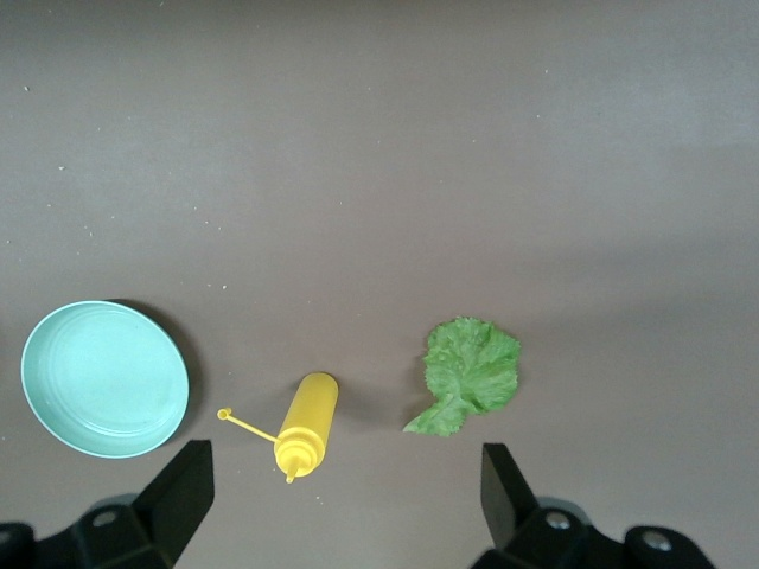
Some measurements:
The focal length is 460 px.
Operator: Suppose a coordinate system puts the green lettuce leaf at a higher x than the yellow bottle located at <304, 433>. Toward which image side, left or right, does x increase?
Robot: right
Operator: A stop to keep the green lettuce leaf from being dragged toward the gripper should go on which side of the green lettuce leaf, left or right, in the camera's view?
Robot: left
